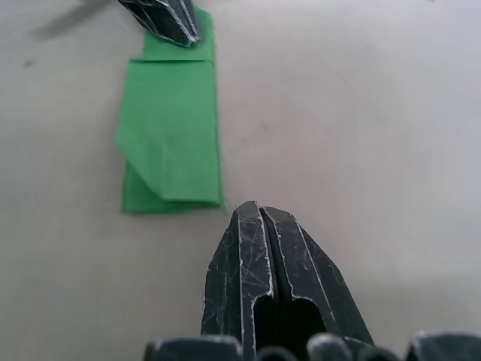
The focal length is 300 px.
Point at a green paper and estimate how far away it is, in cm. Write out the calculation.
Position in the image: (166, 134)
Edge pixels: (119, 115), (216, 109)
Apparent size = sqrt((216 - 119)**2 + (115 - 109)**2) = 97 px
True size ~ 3.8 cm
Distance from the camera = focal length * true size / apparent size = 300 * 3.8 / 97 = 11.8 cm
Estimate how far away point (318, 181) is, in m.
0.107
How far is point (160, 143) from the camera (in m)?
0.112
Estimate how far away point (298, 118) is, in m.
0.122
